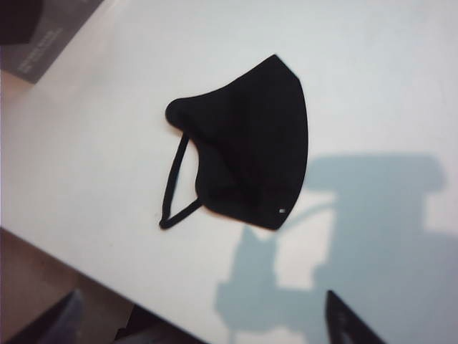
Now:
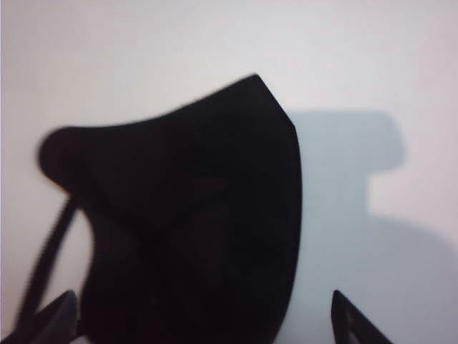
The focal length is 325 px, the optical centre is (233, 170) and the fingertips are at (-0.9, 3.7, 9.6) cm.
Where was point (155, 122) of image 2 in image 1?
[223, 89]
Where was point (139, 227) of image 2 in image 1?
[222, 143]
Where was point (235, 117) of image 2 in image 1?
[266, 79]
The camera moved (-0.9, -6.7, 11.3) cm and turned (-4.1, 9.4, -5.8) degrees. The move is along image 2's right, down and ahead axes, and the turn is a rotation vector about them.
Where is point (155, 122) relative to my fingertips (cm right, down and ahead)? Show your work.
Match in image 1: (223, 89)
Lens distortion: small
With the camera's turn undone = (223, 89) rotated by (4.1, -9.4, 5.8) degrees = (178, 59)
Parallax in y = 59 - 122 = -63 px
Pixels from centre = 59 - 170 = -111 px
Depth = (focal length * move down - pixels from centre * move ahead) / parallax = (325 * (-6.7) - (-111) * 11.3) / (-63) = (-2177.5 - (-1254.3)) / (-63) = -923.2 / (-63) = 14.7 cm
Right of the camera = (x - centre x) * depth / focal length = (155 - 233) * 14.7 / 325 = -3.5 cm
Down from the camera = (y - centre y) * depth / focal length = (122 - 170) * 14.7 / 325 = -2.2 cm
From the fingertips = (right, down, depth) - fingertips = (-3.5, -2.2, 14.7) - (-0.9, 3.7, 9.6) = (-2.6, -5.9, 5.1) cm
Is that point where the fingertips would close? no
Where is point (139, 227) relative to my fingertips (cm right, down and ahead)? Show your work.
Match in image 1: (222, 143)
Lens distortion: small
With the camera's turn undone = (222, 143) rotated by (4.1, -9.4, 5.8) degrees = (172, 115)
Parallax in y = 115 - 227 = -112 px
Pixels from centre = 115 - 170 = -55 px
Depth = (focal length * move down - pixels from centre * move ahead) / parallax = (325 * (-6.7) - (-55) * 11.3) / (-112) = (-2177.5 - (-621.5)) / (-112) = -1556 / (-112) = 13.9 cm
Right of the camera = (x - centre x) * depth / focal length = (139 - 233) * 13.9 / 325 = -4.0 cm
Down from the camera = (y - centre y) * depth / focal length = (227 - 170) * 13.9 / 325 = 2.4 cm
From the fingertips = (right, down, depth) - fingertips = (-4.0, 2.4, 13.9) - (-0.9, 3.7, 9.6) = (-3.1, -1.3, 4.3) cm
Is that point where the fingertips would close? no
